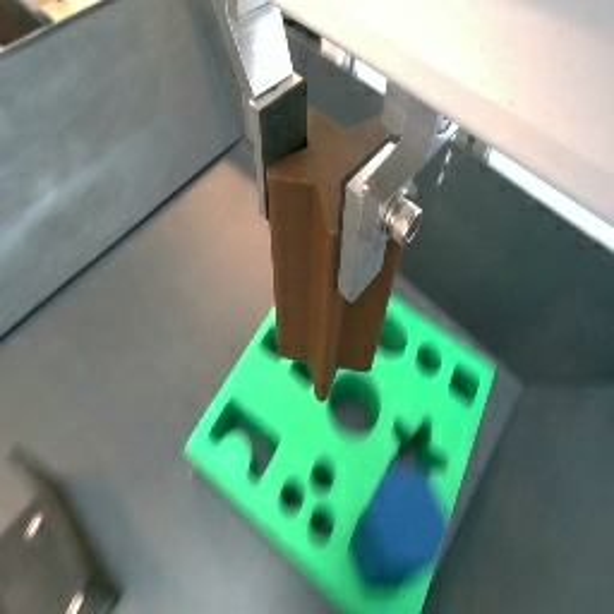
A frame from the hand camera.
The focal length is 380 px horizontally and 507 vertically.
What's the depth of the board at x=250, y=428 in this frame (mm)?
Roughly 399mm

What's the depth of point x=39, y=545 in this frame (mm)?
Roughly 357mm

What's the depth of point x=128, y=171 in this frame (mm)?
Roughly 529mm

